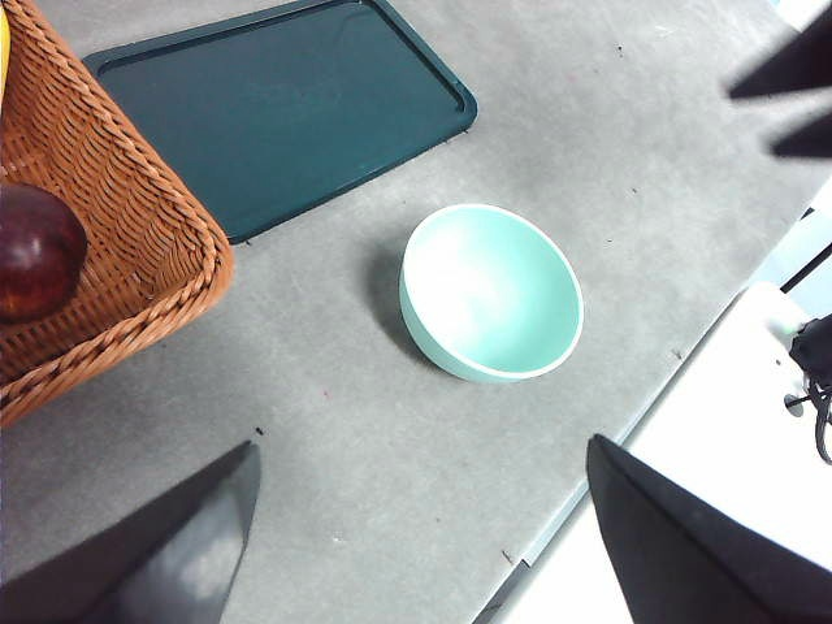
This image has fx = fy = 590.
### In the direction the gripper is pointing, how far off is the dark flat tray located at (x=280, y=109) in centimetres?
approximately 35.0 centimetres

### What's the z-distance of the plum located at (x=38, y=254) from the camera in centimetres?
approximately 26.9 centimetres

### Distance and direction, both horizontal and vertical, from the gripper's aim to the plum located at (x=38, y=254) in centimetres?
left: 17.6 centimetres; up: 0.2 centimetres

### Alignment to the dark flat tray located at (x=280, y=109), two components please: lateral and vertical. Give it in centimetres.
left: 10.7 centimetres; up: 5.9 centimetres

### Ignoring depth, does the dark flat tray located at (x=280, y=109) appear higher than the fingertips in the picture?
yes

